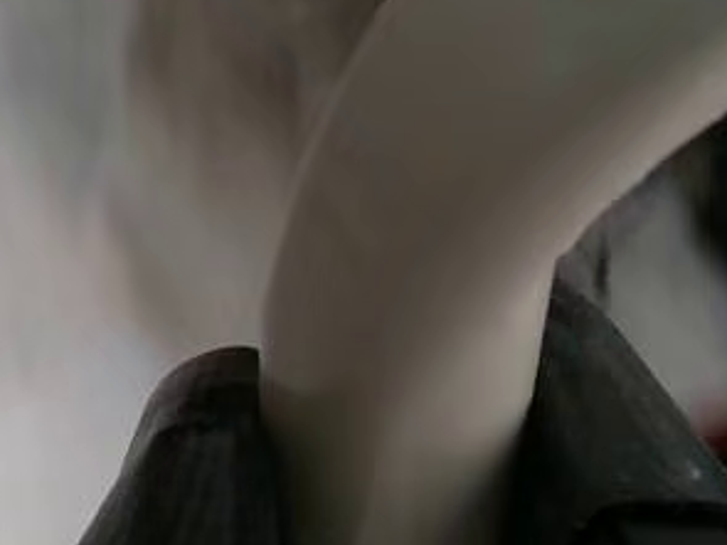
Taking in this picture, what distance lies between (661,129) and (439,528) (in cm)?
3.3

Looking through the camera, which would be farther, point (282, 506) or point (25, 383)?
point (25, 383)

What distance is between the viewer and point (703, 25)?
0.209 feet

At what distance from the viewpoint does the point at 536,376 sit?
74mm

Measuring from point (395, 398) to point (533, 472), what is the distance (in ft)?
0.035

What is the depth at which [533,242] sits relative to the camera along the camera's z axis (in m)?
0.066

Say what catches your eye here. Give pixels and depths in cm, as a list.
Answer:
- white plastic handle (513, 129): 6.3 cm

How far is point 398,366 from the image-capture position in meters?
0.069

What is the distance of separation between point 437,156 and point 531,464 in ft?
0.076

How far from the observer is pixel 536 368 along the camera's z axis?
0.241 feet

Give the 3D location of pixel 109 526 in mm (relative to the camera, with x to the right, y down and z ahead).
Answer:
(-16, 16, 63)

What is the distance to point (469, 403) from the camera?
0.071 metres

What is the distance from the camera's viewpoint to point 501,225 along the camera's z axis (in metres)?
0.065

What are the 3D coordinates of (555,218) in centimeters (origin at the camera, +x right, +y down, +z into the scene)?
(1.2, -0.4, 6.6)

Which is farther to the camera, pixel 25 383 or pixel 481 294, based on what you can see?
pixel 25 383

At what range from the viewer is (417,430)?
7.1 centimetres

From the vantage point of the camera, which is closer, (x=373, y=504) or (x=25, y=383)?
(x=373, y=504)
